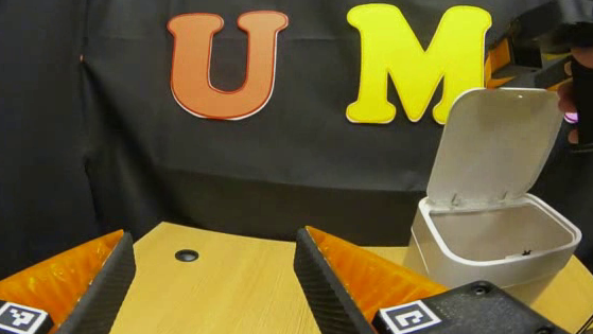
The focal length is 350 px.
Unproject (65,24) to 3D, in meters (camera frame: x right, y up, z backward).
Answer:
(-0.560, 0.377, -0.615)

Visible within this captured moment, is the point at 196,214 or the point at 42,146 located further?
the point at 196,214

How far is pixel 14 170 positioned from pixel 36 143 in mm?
95

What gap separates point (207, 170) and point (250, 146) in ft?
0.418

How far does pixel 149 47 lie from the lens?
719 millimetres

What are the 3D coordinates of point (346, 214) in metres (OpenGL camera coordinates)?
(0.121, -0.131, -0.800)

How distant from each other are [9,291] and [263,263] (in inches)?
27.11

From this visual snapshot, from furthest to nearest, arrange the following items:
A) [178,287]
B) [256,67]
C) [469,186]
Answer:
[256,67] > [178,287] > [469,186]

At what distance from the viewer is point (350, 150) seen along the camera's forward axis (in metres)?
0.761

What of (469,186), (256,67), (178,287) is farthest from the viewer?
(256,67)

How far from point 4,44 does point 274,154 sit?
2.246ft

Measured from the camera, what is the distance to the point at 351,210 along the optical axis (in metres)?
0.795

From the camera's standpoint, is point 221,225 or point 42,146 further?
point 221,225

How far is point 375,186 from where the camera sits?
764 mm

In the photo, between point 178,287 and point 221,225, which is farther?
point 221,225

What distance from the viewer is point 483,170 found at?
0.432 metres

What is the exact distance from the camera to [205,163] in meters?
0.796

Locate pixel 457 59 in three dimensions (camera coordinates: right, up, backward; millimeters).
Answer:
(376, 243, -671)

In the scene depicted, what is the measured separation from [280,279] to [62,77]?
736 mm

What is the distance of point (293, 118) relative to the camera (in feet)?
2.483

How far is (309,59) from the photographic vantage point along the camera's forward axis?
0.722 m

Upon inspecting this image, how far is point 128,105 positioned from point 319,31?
1.658 ft

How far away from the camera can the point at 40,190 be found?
0.657 metres
